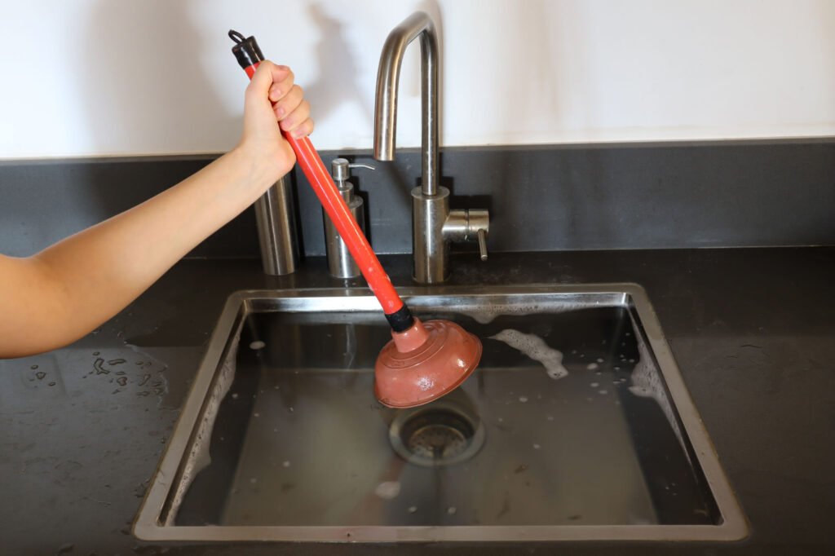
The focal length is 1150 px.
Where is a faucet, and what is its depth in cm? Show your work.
Location: (429, 192)
Edges: (399, 27), (447, 277)
Apparent size = sqrt((447 - 399)^2 + (277 - 27)^2) = 255 px
Physical size ≈ 30.8 cm
Depth = focal length * physical size / apparent size = 1150 * 30.8 / 255 = 138.9 cm
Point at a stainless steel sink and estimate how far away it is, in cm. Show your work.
Location: (451, 455)
Edges: (175, 430), (701, 425)
Apparent size = sqrt((701 - 175)^2 + (430 - 425)^2) = 526 px
Physical size ≈ 58.9 cm
Depth = focal length * physical size / apparent size = 1150 * 58.9 / 526 = 128.8 cm
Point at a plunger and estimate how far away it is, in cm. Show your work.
Location: (413, 338)
Edges: (232, 31), (443, 394)
Apparent size = sqrt((443 - 232)^2 + (394 - 31)^2) = 420 px
Physical size ≈ 48.1 cm
Depth = focal length * physical size / apparent size = 1150 * 48.1 / 420 = 131.7 cm
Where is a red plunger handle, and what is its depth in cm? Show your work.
Location: (342, 217)
Edges: (254, 64), (396, 310)
Apparent size = sqrt((396 - 254)^2 + (310 - 64)^2) = 284 px
Physical size ≈ 31.9 cm
Depth = focal length * physical size / apparent size = 1150 * 31.9 / 284 = 129.2 cm
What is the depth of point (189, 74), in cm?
142.0
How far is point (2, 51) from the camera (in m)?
1.40
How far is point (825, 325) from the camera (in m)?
1.35
